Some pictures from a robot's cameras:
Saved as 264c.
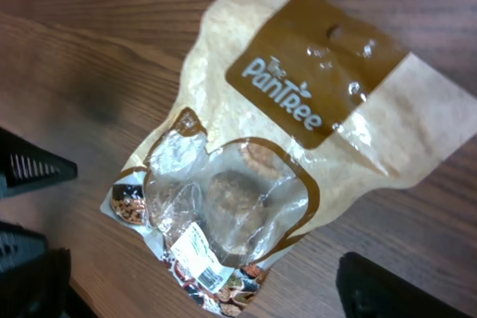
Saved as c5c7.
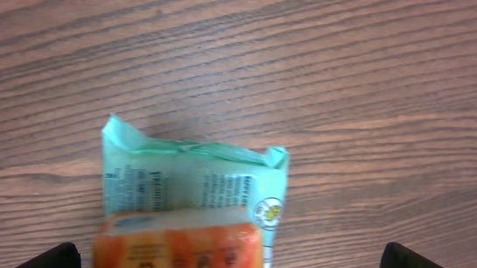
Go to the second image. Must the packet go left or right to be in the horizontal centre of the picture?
right
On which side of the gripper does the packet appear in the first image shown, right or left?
right
